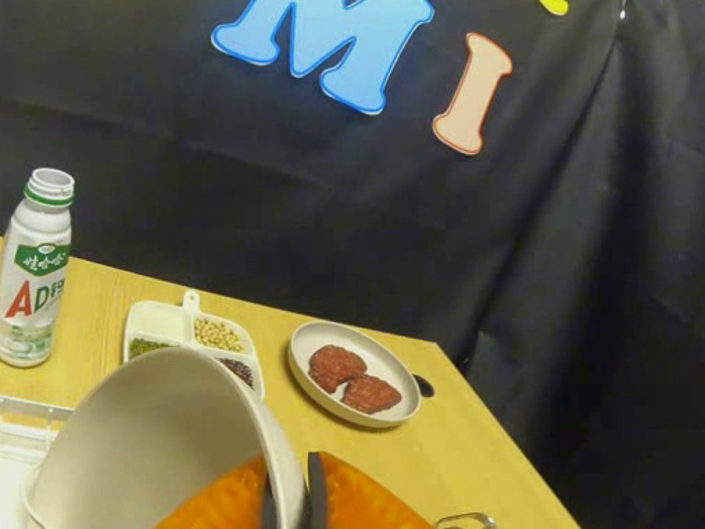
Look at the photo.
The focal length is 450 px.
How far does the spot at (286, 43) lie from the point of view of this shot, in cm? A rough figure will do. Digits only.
64

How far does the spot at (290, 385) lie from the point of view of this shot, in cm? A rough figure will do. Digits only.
51

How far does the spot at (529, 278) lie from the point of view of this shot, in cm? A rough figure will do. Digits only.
108

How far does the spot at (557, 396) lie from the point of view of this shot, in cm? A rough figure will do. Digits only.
97

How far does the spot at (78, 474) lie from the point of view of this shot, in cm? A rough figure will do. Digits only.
19

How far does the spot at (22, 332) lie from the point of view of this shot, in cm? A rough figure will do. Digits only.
29

